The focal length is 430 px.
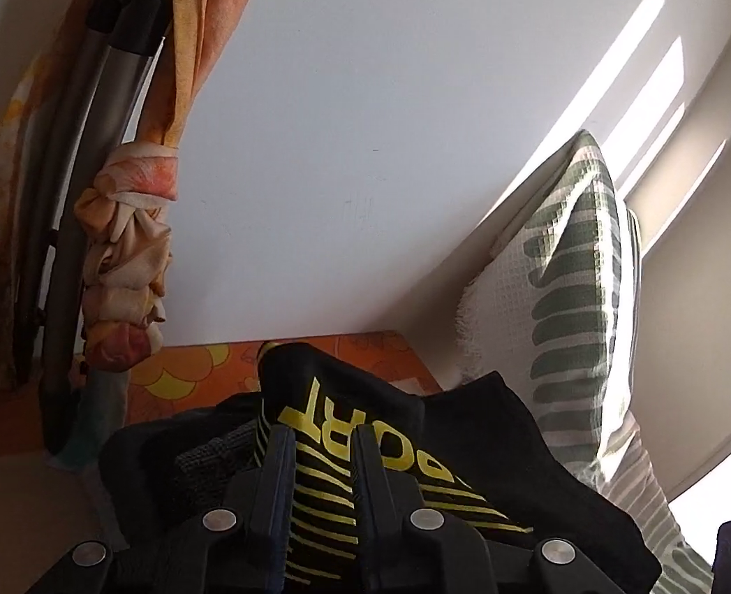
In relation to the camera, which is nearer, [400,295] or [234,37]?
[234,37]

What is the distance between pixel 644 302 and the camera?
1.22 m

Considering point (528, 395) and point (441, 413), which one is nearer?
point (441, 413)

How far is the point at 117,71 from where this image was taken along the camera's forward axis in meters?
0.12

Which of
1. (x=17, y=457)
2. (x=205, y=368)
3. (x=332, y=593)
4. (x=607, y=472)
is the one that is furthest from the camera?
(x=607, y=472)

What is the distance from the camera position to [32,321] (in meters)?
0.21

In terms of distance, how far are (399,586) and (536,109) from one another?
51.0 cm

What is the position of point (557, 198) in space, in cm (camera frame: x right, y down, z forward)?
(26.9, -13.9, 54.7)

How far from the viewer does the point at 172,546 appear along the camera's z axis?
0.204ft

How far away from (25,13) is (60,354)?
0.18 m

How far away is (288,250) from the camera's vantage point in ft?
1.24

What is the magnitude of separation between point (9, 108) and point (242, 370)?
0.33m

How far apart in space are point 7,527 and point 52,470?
0.06m

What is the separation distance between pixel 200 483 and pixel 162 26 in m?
0.19

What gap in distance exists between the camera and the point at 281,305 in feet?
1.43

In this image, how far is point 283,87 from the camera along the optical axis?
0.26 metres

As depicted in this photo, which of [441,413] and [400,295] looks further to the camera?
[400,295]

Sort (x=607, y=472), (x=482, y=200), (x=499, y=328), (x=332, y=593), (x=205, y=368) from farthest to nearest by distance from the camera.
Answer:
(x=607, y=472) > (x=499, y=328) > (x=482, y=200) > (x=205, y=368) > (x=332, y=593)

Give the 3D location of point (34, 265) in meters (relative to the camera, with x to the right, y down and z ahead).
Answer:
(-0.177, -0.020, 0.182)

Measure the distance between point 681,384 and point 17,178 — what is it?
1557mm

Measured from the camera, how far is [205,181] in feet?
0.89

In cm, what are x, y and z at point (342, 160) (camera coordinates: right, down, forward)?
(-1.7, -11.1, 33.8)

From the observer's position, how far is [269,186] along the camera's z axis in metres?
0.31
